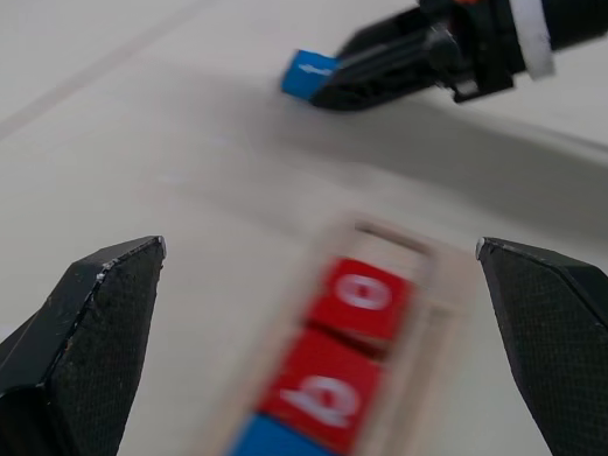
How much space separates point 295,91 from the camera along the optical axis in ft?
0.82

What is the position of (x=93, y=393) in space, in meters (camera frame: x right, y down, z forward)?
(-0.031, 0.024, 0.066)

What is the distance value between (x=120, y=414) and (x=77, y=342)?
2.1 centimetres

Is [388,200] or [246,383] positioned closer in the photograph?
[246,383]

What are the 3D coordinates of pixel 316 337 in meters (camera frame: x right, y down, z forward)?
(0.004, 0.037, 0.158)

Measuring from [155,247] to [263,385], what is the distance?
72 millimetres

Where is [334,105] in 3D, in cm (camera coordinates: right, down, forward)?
(1.6, -6.4, 24.2)

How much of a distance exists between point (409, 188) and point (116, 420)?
17.2cm

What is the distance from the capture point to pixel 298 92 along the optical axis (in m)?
0.25

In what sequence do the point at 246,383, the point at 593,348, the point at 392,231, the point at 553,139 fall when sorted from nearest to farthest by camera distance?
1. the point at 593,348
2. the point at 246,383
3. the point at 392,231
4. the point at 553,139

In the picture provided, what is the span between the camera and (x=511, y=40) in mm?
186

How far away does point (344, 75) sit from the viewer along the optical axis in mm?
225

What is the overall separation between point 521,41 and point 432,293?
0.11 metres

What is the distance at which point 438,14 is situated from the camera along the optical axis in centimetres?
19.1

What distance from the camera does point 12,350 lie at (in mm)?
59

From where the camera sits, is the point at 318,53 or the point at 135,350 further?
the point at 318,53

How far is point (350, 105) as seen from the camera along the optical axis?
0.24 m

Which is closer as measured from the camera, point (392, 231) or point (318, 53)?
point (392, 231)

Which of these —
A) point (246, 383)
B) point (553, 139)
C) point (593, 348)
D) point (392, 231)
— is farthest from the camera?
point (553, 139)

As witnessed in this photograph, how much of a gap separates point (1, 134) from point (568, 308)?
246mm

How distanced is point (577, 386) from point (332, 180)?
0.16 meters

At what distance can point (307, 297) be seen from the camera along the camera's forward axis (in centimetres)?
17.5

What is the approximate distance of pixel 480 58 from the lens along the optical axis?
0.20 metres
